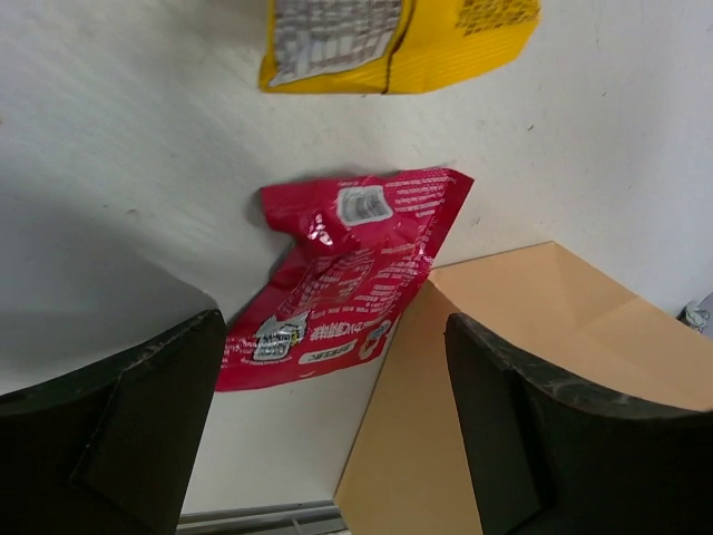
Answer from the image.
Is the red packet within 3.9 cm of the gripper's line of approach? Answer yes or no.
yes
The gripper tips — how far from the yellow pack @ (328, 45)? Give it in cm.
9.2 cm
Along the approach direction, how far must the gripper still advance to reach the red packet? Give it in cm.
1.8 cm
